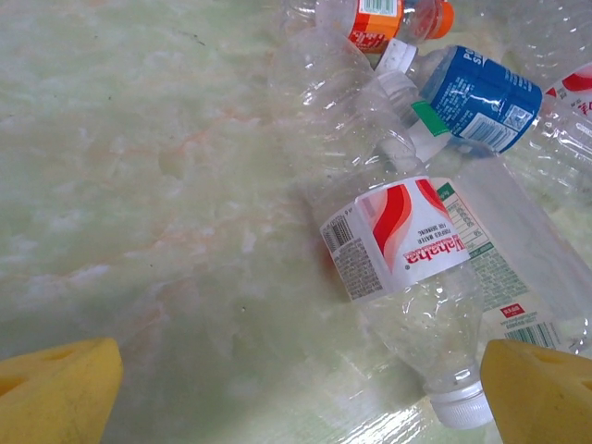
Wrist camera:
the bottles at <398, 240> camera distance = 0.172 m.
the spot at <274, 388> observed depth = 0.188 m.
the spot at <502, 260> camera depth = 0.195 m.
